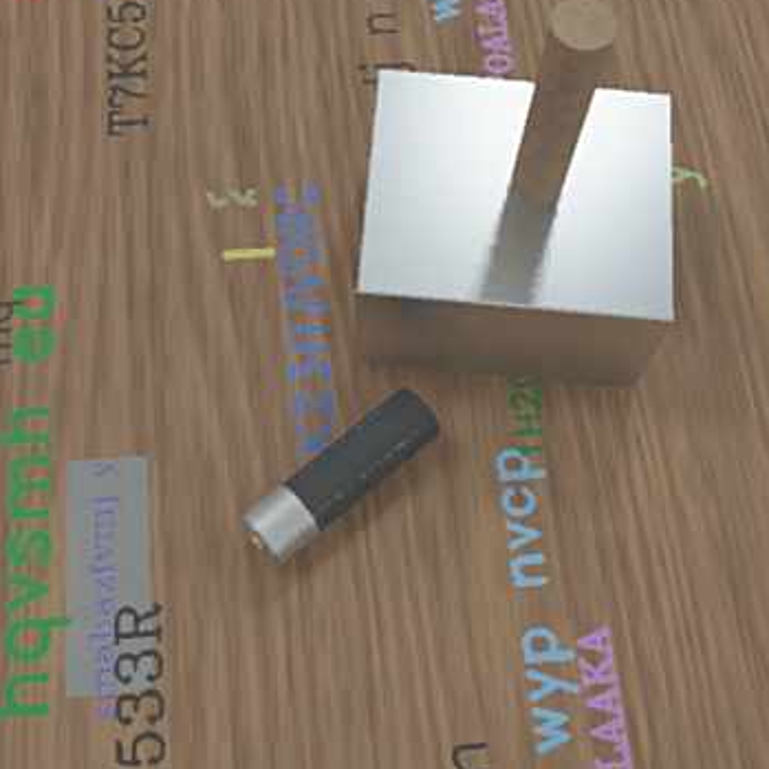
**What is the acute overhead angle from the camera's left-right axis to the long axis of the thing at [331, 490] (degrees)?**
Approx. 42°.

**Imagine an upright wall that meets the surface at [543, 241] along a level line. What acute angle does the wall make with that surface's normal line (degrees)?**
Approx. 0°.

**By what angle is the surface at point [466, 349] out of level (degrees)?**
Approx. 90°.

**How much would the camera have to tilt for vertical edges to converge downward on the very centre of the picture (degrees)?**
Approx. 25°.

